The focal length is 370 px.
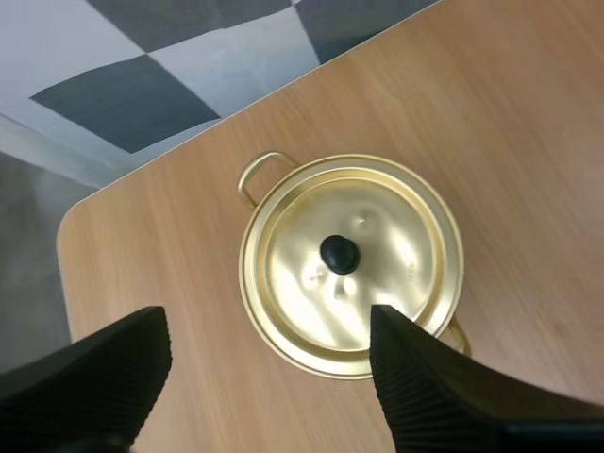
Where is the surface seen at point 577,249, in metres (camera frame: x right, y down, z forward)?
(0.219, 0.019, 0.296)

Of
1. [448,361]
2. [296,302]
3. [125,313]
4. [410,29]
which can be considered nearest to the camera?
[448,361]

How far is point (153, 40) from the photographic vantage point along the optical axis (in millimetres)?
354

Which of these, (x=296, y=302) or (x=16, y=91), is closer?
(x=296, y=302)

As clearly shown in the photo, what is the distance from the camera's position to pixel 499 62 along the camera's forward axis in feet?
1.139

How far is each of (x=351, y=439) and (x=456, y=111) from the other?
31.5cm

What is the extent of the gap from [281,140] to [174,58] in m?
0.140

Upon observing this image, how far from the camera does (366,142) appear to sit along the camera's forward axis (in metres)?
0.371

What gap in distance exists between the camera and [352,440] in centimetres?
31.6

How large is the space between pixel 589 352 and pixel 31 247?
1.692 meters

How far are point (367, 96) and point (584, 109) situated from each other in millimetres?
193

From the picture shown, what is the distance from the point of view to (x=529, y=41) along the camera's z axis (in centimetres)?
34.3

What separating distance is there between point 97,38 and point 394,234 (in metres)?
0.328

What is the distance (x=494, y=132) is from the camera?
335 millimetres

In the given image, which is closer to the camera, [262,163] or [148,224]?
[262,163]

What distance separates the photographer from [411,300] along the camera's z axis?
0.264 metres

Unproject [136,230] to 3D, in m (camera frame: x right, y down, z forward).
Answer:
(-0.206, 0.006, 0.436)

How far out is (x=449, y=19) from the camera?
1.219 feet

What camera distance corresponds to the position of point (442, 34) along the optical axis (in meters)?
0.371

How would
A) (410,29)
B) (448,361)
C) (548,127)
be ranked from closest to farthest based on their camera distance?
(448,361) < (548,127) < (410,29)

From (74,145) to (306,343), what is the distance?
1.419ft

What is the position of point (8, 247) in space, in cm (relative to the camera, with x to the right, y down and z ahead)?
(-117.7, 8.6, 142.6)
